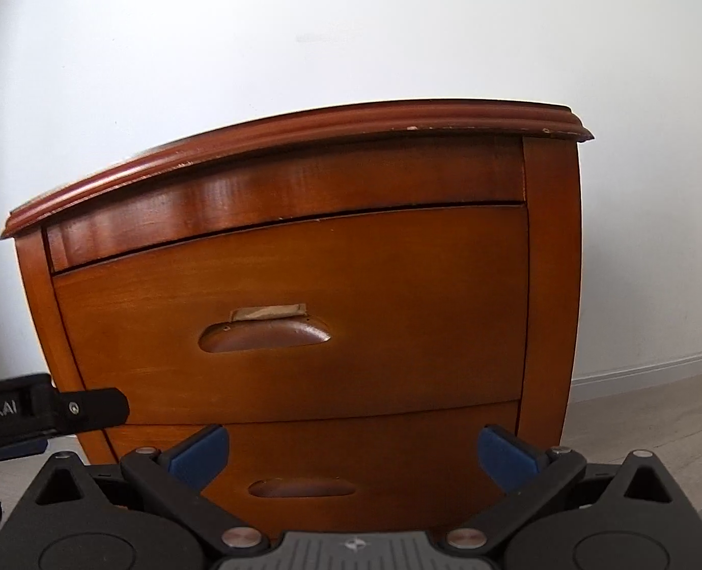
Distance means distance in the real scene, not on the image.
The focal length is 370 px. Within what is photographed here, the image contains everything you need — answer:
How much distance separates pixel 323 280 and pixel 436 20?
59.7 cm

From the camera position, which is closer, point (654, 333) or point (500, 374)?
point (500, 374)

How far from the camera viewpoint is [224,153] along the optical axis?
22.7cm

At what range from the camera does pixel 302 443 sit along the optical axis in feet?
0.976

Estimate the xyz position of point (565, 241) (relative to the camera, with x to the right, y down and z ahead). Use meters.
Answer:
(0.157, -0.036, 0.246)

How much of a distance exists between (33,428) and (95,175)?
0.679ft

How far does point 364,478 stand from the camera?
1.002 feet

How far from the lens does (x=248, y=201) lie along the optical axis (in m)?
0.252

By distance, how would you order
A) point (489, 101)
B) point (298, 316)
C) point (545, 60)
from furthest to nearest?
point (545, 60) → point (298, 316) → point (489, 101)

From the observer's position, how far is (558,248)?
24.7 centimetres

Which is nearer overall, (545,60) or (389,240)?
(389,240)

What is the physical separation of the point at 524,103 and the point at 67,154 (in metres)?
0.849

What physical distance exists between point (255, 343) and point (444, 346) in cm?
14.1

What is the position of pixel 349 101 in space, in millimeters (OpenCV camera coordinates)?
(-2, -320, 603)

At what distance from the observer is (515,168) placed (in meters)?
0.238

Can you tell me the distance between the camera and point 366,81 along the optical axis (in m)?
0.593

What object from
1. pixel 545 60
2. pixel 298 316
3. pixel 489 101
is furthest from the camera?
pixel 545 60

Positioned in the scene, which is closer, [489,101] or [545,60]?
[489,101]

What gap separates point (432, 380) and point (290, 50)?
0.610 meters

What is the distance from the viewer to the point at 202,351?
28.0cm

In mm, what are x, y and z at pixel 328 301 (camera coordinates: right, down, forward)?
(-16, 11, 266)

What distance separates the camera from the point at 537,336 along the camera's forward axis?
264mm

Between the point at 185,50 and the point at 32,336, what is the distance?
76.3cm
